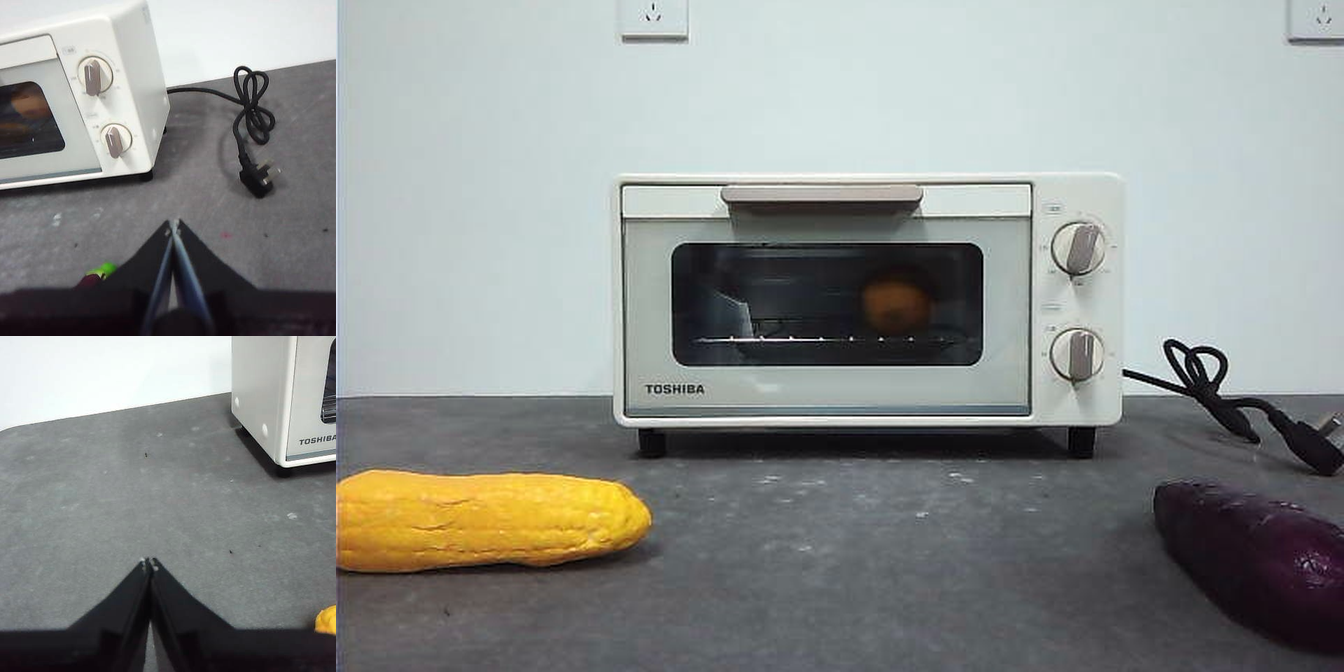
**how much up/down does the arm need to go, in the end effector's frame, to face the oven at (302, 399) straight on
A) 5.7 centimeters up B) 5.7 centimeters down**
A

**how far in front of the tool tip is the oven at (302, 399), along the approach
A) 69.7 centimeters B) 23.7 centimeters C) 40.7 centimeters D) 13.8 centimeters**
B

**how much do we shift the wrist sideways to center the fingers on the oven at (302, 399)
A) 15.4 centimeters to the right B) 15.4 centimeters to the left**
A

